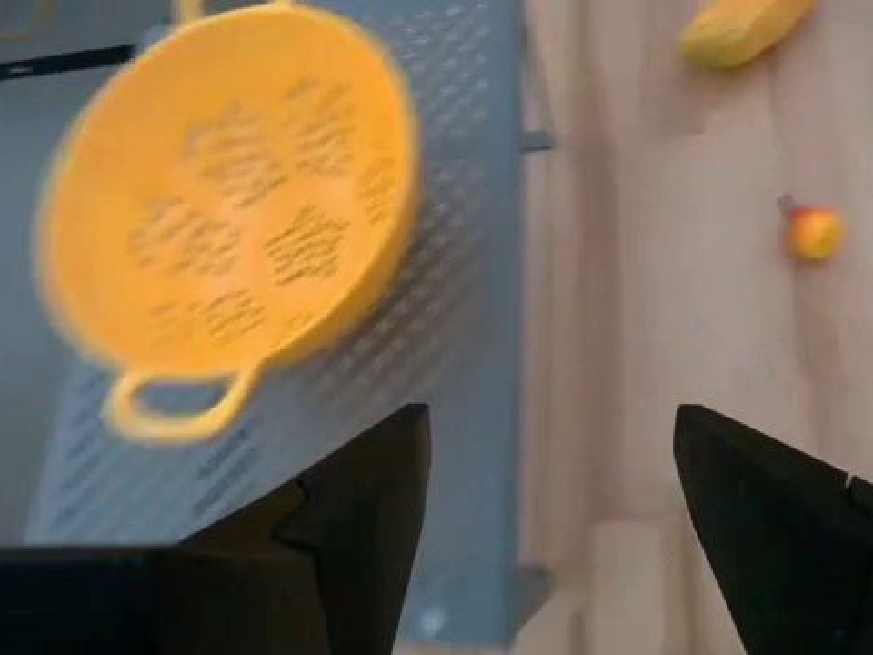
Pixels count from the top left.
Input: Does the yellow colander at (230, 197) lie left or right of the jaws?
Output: Left
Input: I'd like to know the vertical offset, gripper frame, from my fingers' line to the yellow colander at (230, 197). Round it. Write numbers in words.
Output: Up: two centimetres
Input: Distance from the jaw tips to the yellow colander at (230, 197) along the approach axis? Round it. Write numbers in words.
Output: Eighteen centimetres
